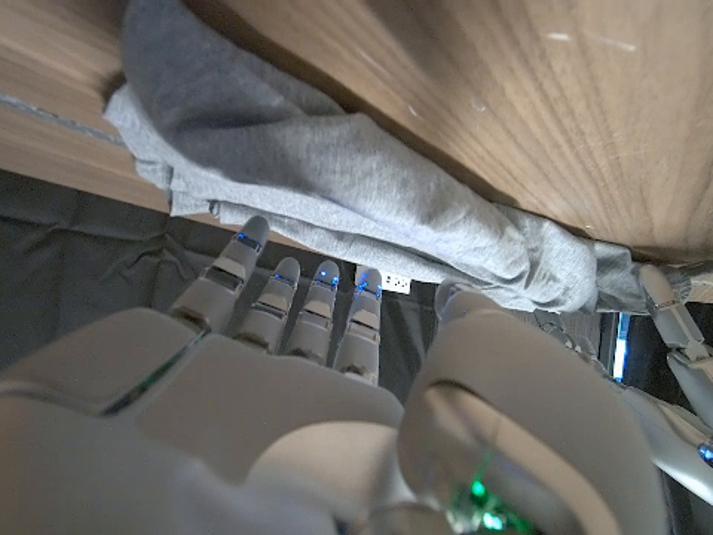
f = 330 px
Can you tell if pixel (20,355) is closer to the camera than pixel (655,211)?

no

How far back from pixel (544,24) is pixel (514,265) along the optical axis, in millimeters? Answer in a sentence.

The depth of pixel (514,265) exceeds that of pixel (544,24) by 138 millimeters.

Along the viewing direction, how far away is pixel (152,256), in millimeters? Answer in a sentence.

Pixel (152,256) is at a depth of 457 millimeters.

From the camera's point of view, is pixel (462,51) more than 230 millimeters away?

no

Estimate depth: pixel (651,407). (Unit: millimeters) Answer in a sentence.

The distance between the lens and pixel (651,407) is 291 millimeters.

